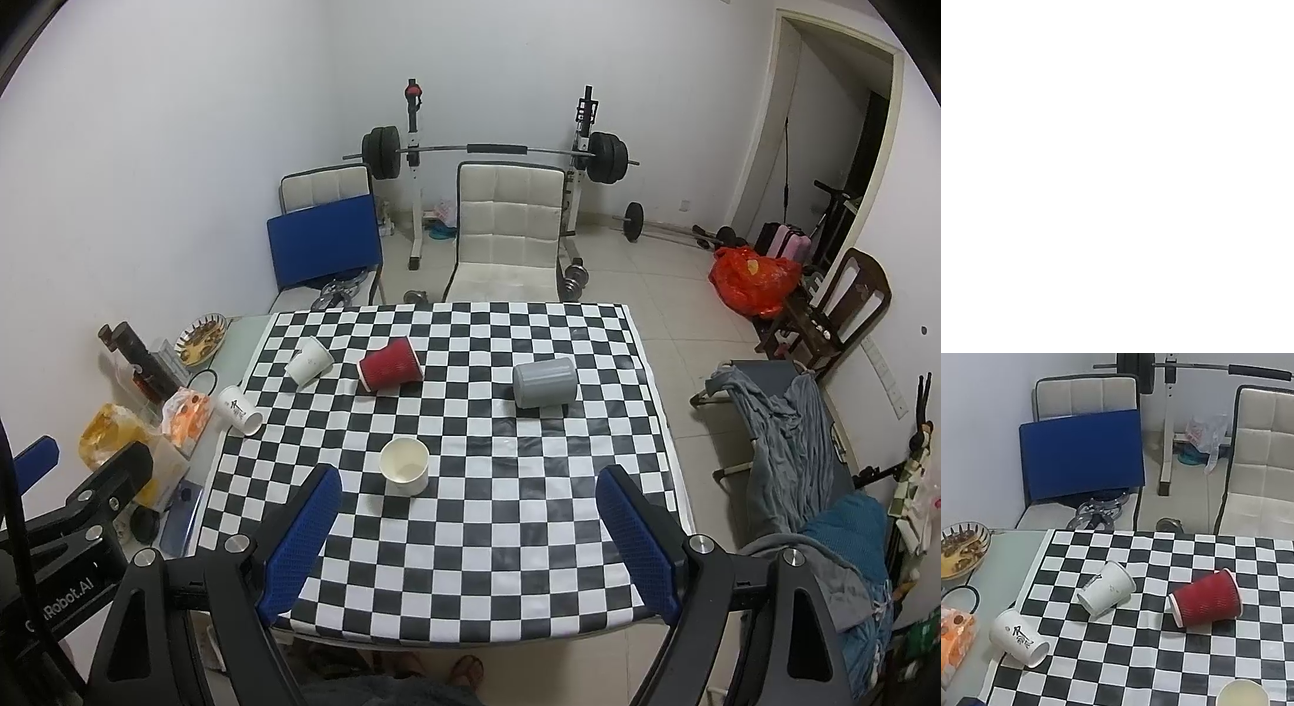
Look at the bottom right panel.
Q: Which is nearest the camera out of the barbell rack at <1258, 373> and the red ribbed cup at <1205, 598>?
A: The red ribbed cup, it seems.
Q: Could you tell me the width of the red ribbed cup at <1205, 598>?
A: I'd estimate 8.1 centimeters.
